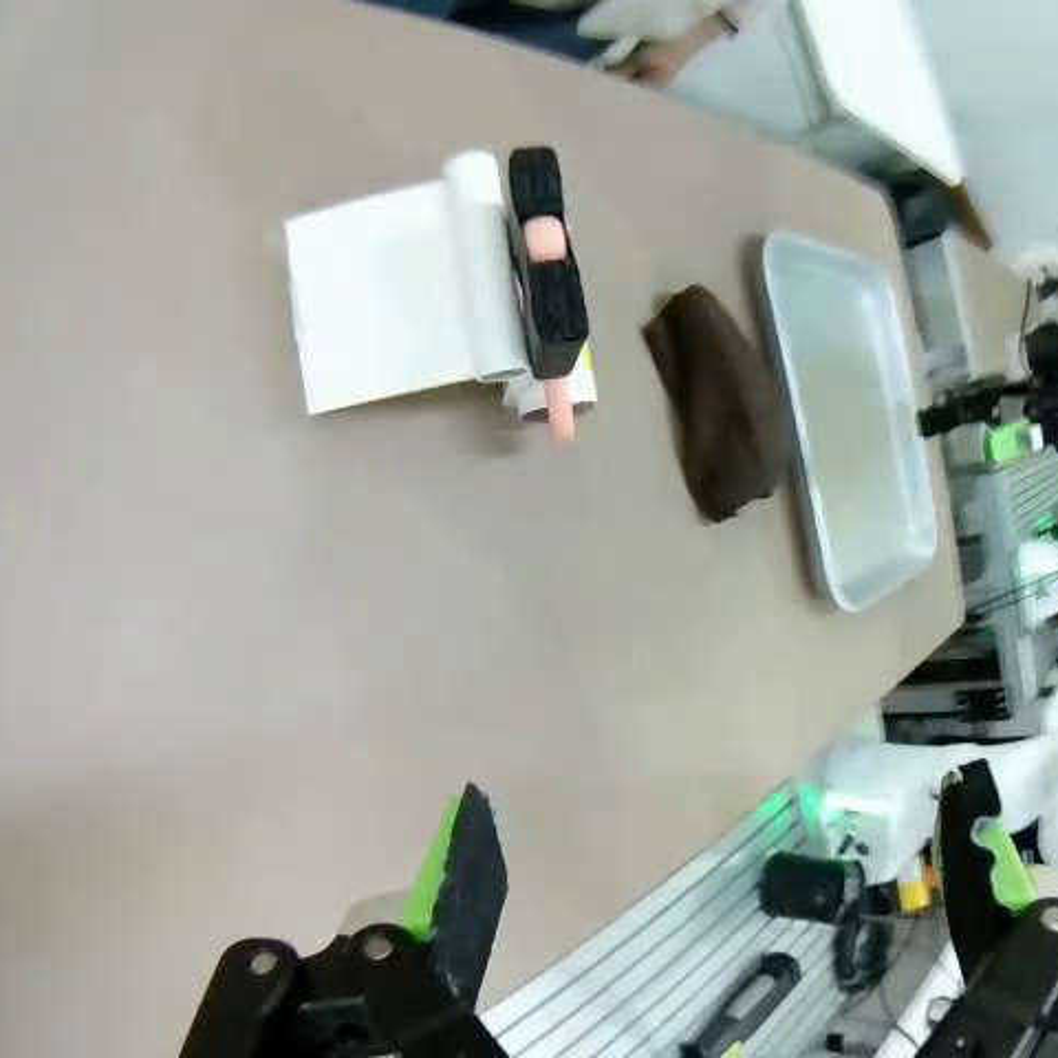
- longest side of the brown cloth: 16.4 centimetres
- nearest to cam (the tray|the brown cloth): the brown cloth
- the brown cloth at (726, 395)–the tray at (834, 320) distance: 30.6 centimetres
